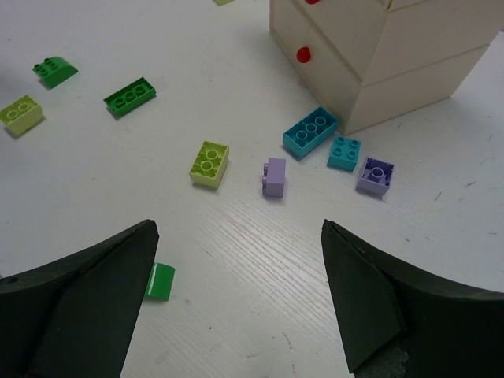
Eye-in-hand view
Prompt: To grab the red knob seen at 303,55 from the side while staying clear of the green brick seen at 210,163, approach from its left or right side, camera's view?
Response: right

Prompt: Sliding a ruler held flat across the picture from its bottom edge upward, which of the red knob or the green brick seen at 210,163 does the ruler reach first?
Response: the green brick

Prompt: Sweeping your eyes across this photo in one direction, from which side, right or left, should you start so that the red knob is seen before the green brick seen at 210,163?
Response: right

